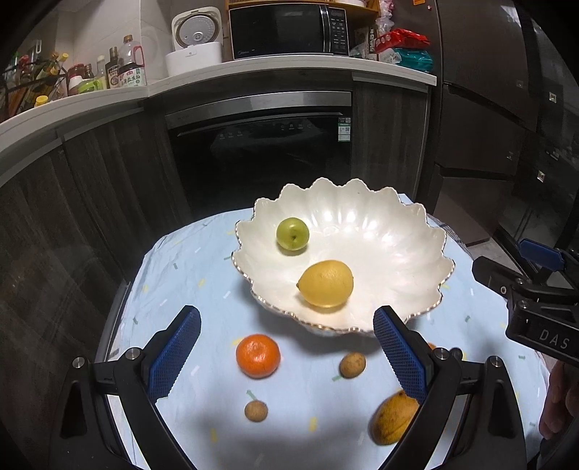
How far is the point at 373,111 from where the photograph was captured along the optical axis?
60.8cm

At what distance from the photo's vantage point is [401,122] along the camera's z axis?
635mm

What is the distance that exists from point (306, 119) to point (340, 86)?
0.526 feet

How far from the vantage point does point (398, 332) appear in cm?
8.2

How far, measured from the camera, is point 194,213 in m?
0.77

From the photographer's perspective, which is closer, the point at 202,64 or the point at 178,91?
the point at 178,91

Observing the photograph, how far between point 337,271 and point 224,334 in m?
0.15

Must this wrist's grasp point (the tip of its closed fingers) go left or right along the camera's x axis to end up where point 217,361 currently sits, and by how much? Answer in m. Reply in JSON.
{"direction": "left", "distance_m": 0.077}

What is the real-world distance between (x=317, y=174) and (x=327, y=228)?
1.435ft

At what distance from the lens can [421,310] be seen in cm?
18.5

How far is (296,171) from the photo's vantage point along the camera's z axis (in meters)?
0.73

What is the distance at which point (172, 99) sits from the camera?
49.7cm

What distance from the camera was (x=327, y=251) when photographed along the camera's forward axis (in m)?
0.34

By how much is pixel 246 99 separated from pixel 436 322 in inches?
27.29

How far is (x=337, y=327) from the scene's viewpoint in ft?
0.75

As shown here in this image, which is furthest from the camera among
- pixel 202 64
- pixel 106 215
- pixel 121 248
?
pixel 202 64

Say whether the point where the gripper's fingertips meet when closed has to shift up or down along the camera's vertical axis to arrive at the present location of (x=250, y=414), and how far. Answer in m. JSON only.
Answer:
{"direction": "down", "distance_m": 0.120}

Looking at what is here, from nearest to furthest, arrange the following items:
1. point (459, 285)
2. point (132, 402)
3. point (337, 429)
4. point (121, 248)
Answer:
point (132, 402), point (337, 429), point (459, 285), point (121, 248)

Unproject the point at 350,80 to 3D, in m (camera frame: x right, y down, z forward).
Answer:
(0.199, -0.518, 0.535)

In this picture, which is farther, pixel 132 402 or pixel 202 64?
pixel 202 64

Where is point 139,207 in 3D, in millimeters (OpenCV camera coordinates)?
(-381, -97, 477)

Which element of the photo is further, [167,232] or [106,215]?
[167,232]

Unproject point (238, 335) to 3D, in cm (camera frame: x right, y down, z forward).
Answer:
(-5.7, 10.6, 24.1)

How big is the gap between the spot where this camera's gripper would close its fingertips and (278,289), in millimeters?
144

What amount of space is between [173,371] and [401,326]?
10.0cm

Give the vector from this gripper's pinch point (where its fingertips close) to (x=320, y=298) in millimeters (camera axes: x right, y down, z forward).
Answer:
(37, 22, 101)

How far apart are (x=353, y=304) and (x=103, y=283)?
43.4 cm
